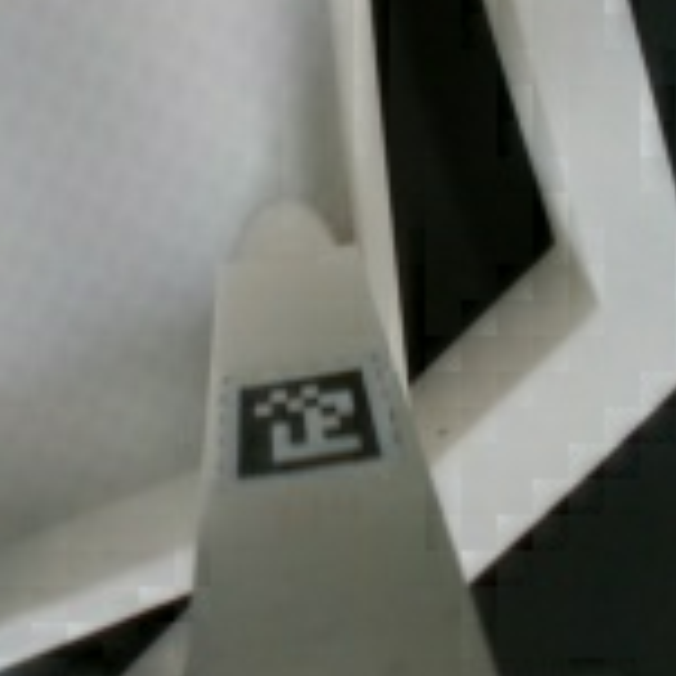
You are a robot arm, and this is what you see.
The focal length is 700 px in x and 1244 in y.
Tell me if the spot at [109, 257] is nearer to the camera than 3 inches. no
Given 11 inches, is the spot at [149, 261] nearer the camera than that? yes
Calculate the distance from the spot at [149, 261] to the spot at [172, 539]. 1.4 inches
